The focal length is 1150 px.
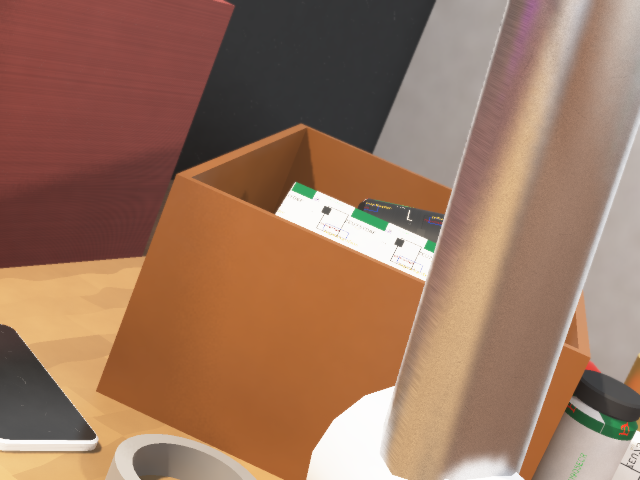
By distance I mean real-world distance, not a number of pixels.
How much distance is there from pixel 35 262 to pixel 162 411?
1.722ft

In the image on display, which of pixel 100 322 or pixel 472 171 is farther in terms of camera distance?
pixel 100 322

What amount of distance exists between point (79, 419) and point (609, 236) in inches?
137.51

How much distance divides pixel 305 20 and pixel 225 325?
3.836 metres

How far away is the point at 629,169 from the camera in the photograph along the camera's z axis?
401.2 centimetres

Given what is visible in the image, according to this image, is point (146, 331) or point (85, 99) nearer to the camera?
point (146, 331)

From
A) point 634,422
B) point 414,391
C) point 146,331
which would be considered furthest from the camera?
point 634,422

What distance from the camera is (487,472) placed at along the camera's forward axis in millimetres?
524

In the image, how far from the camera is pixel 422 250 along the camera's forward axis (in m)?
0.900

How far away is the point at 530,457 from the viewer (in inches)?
30.09

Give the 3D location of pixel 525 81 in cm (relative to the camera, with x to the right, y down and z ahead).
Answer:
(8.4, -6.5, 46.9)

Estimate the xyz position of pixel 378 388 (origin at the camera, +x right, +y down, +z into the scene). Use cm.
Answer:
(4.0, 10.0, 77.6)

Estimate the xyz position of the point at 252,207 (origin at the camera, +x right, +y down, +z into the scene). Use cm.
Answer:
(-4.5, -2.2, 77.1)

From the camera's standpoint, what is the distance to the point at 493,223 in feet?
1.598

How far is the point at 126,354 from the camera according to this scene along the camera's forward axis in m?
0.808

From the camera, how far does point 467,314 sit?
501 millimetres

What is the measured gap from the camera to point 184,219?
2.563 feet

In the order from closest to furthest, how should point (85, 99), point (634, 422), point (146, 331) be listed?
point (146, 331) → point (634, 422) → point (85, 99)

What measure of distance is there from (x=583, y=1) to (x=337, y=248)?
1.118 feet

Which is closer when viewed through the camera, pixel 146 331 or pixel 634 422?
pixel 146 331

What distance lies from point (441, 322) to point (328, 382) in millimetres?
283

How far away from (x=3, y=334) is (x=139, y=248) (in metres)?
0.616

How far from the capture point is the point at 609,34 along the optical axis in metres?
0.453
